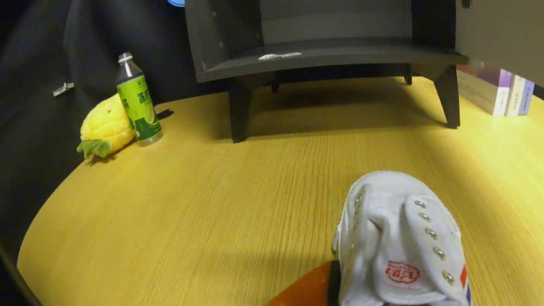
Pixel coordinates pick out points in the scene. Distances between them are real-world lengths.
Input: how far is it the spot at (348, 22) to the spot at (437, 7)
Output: 229 mm
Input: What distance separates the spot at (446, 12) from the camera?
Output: 254 mm
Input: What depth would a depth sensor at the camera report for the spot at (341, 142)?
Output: 329 mm
